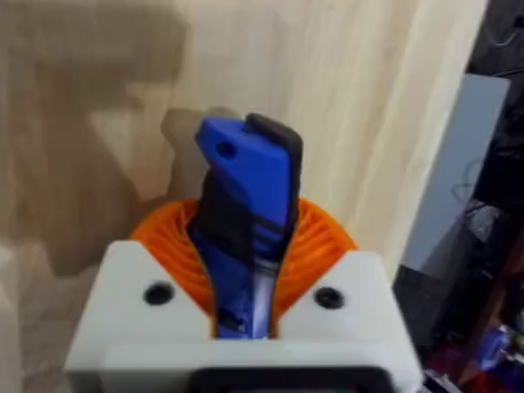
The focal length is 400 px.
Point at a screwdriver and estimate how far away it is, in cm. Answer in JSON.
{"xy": [243, 207], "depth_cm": 16.7}
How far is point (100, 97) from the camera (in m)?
0.166
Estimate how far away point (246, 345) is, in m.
0.113
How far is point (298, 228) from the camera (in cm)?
17.3
